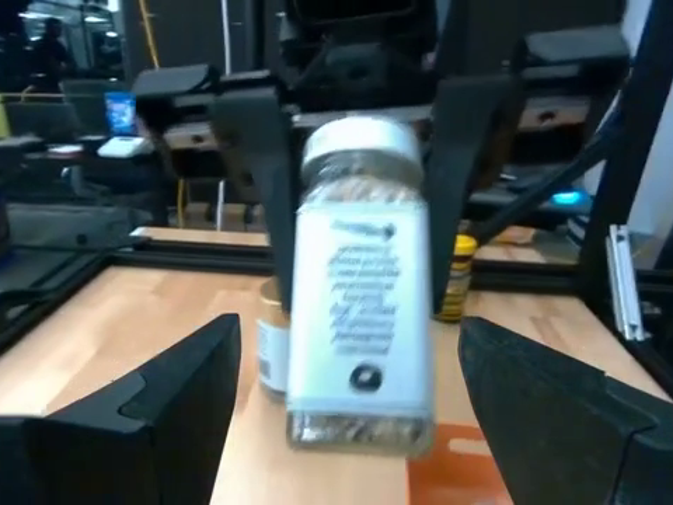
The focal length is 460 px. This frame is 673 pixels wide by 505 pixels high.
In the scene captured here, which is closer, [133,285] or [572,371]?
[572,371]

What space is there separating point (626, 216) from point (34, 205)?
12.415 ft

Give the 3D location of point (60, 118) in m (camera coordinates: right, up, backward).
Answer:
(-1.327, 0.646, -2.071)

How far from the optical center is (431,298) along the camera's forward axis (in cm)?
14.7

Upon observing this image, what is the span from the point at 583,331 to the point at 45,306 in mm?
686

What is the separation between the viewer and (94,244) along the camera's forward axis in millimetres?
2856

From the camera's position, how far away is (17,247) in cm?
275.2

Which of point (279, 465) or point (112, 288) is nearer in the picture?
point (279, 465)

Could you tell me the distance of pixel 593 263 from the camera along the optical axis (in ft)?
2.159

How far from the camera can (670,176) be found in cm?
134.8

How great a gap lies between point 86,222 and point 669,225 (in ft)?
10.875

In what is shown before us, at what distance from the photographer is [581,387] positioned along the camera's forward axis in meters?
0.071

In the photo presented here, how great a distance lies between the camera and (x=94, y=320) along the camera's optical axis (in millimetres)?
550

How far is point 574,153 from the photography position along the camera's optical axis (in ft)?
0.658

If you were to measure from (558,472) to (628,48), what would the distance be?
5.82 inches

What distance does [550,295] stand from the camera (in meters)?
0.686

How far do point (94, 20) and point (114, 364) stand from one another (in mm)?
3301

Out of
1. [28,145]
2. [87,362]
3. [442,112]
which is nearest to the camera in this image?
[442,112]

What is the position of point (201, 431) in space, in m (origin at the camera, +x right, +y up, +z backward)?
(-0.024, -0.031, -0.076)

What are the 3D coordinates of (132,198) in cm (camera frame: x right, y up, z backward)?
(-129.2, 34.2, -276.8)

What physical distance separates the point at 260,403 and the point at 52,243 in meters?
3.014

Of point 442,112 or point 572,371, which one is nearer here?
point 572,371

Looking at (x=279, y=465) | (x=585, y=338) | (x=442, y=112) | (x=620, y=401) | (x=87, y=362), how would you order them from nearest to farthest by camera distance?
(x=620, y=401)
(x=442, y=112)
(x=279, y=465)
(x=87, y=362)
(x=585, y=338)
